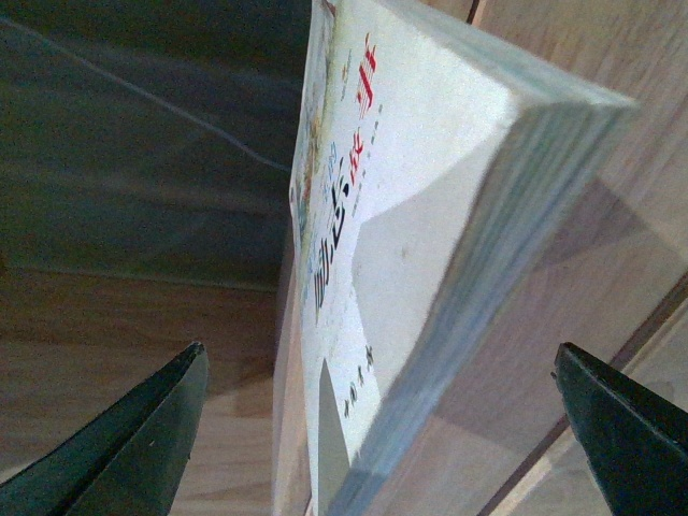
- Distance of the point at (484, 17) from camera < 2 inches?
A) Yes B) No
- B
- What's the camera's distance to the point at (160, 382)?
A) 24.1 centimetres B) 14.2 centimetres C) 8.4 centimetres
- C
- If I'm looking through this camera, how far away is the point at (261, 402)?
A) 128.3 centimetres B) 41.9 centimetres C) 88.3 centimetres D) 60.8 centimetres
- B
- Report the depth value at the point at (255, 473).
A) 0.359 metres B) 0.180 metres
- A
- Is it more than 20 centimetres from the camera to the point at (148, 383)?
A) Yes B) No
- B
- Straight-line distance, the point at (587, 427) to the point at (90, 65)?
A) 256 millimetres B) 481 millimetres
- B
